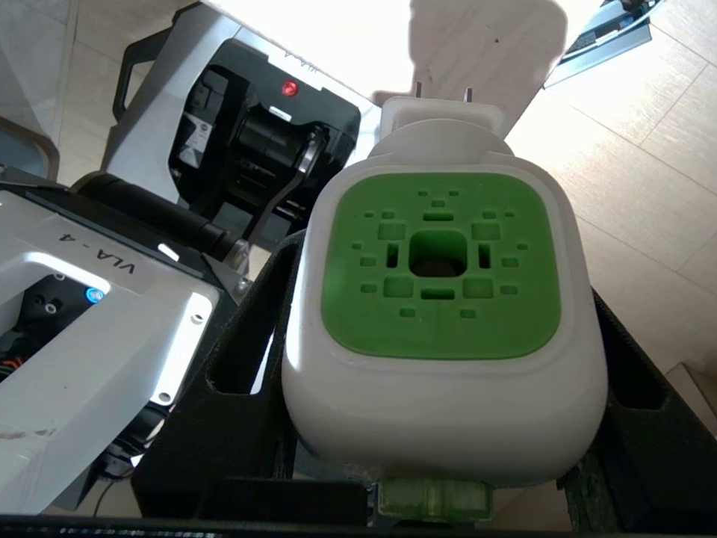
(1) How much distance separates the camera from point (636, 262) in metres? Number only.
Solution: 1.15
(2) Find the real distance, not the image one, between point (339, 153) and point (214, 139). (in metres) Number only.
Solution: 0.24
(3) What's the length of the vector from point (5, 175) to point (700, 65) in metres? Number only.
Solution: 1.13
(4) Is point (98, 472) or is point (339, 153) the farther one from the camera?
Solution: point (339, 153)
